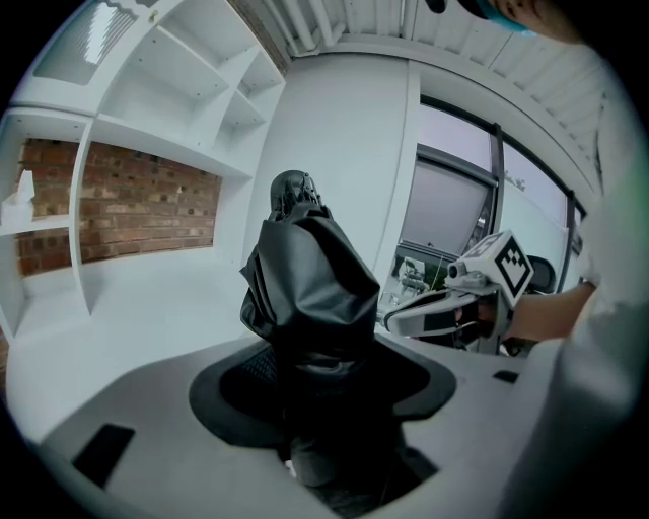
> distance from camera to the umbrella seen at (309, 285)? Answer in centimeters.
7.1 centimeters or so.
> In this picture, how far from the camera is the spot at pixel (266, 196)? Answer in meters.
Around 1.045 meters.
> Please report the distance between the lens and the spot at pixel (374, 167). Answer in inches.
The camera is 34.2 inches from the spot at pixel (374, 167).
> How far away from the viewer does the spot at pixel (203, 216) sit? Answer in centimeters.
About 77.6 centimeters from the camera.
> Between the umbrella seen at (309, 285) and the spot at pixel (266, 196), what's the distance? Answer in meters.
Close to 1.166 meters.
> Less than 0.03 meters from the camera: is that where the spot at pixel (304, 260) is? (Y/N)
N
